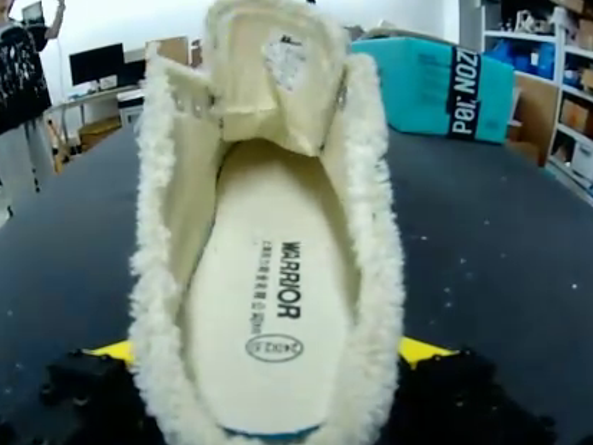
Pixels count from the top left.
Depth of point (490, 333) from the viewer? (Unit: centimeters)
That's 11.4 centimeters.

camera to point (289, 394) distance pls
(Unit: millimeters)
It's roughly 69 millimeters from the lens.

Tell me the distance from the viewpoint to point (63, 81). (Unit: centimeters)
Looks like 227.8 centimeters.

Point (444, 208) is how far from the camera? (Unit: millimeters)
Roughly 218 millimeters.

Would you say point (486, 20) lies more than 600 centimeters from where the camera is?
Nope

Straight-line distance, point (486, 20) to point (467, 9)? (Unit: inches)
They're about 10.9 inches apart.

